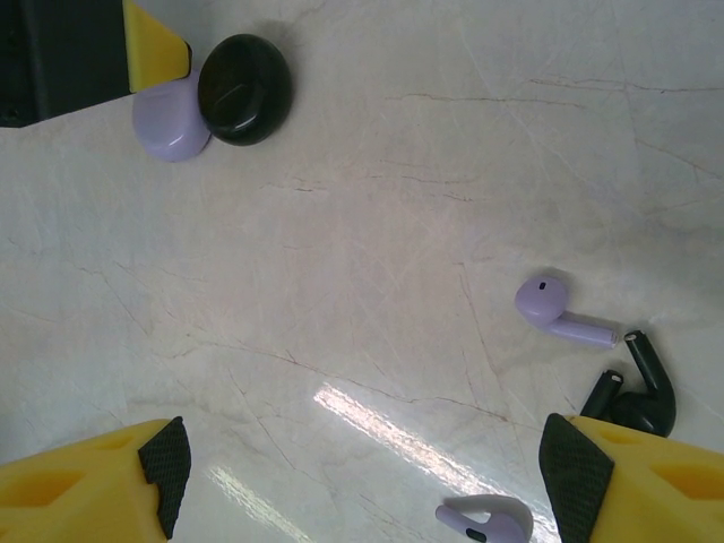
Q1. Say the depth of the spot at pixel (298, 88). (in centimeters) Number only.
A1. 20.4

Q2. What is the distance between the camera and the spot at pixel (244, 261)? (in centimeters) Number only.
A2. 22.4

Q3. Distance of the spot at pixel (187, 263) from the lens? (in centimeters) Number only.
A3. 24.7

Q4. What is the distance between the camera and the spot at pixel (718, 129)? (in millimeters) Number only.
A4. 126

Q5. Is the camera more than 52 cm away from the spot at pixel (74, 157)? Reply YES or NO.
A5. NO

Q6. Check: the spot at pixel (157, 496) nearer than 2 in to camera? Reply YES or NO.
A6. NO

